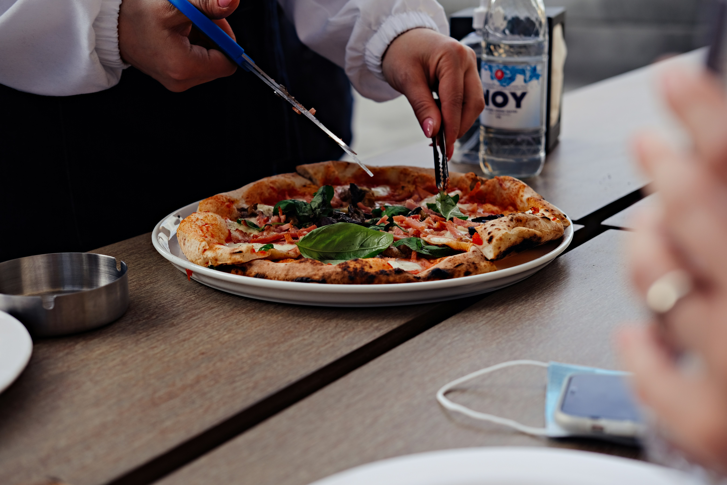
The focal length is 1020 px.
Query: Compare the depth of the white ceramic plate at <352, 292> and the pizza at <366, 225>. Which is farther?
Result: The pizza
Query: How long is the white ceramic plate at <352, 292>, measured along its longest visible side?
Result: 0.315 m
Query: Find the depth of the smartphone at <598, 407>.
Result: 0.628 m
